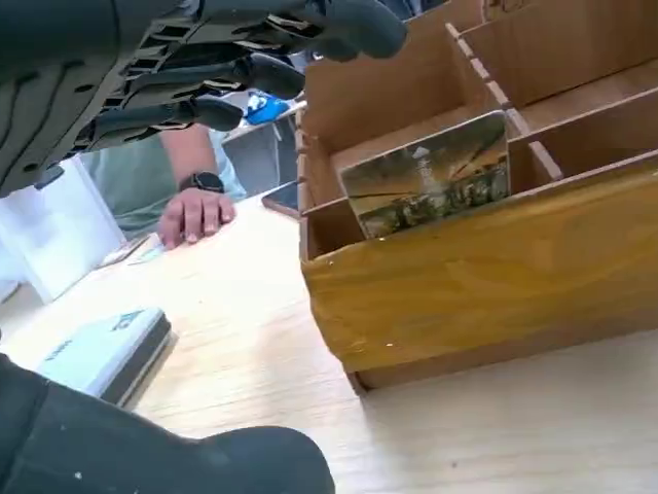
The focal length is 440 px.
<question>Kindly provide the distance between the card located at (427, 178) and the spot at (577, 374).</question>
<answer>3.7 inches</answer>
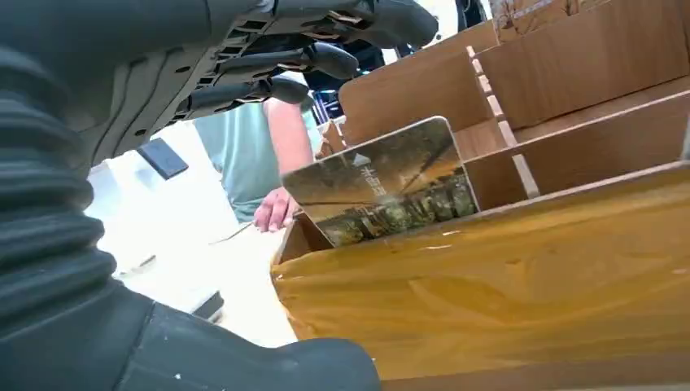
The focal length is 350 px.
<question>Kindly provide the distance between the spot at (192, 305) and the printed card located at (381, 184).</question>
<answer>9.0 inches</answer>
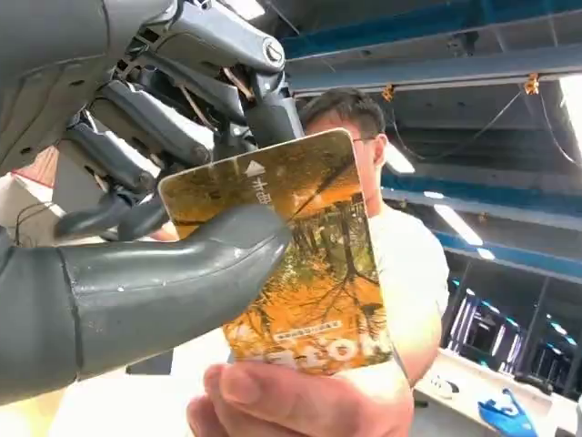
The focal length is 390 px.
<question>Kindly provide the distance between the spot at (371, 39) and the spot at (1, 216).</question>
<answer>91.8 inches</answer>
